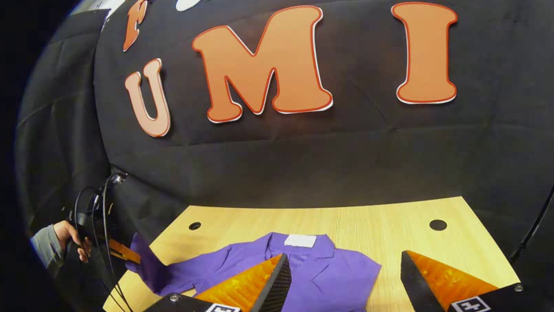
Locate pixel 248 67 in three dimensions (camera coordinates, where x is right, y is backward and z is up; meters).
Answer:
(-0.083, -0.519, 0.248)

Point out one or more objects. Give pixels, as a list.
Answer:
- raised sleeve [147, 268]

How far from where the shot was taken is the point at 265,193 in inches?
29.88

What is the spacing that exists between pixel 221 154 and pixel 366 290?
0.59m

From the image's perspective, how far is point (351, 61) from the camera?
0.45 meters

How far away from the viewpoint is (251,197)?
2.584ft

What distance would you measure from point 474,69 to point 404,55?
19.5 cm

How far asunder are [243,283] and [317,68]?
49.5cm

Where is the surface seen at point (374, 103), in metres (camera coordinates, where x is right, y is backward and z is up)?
(0.229, -0.486, 0.148)

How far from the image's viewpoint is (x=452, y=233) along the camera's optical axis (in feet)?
1.44

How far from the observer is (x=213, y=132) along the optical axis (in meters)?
0.67

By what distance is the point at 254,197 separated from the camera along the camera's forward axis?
0.79 m

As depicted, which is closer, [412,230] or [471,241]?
[471,241]

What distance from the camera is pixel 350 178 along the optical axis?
24.97 inches

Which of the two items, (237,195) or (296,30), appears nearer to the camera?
(296,30)

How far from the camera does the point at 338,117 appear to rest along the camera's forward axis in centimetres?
53.5

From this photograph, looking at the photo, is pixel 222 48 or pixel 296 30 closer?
pixel 296 30

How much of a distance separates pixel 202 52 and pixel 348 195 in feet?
2.16
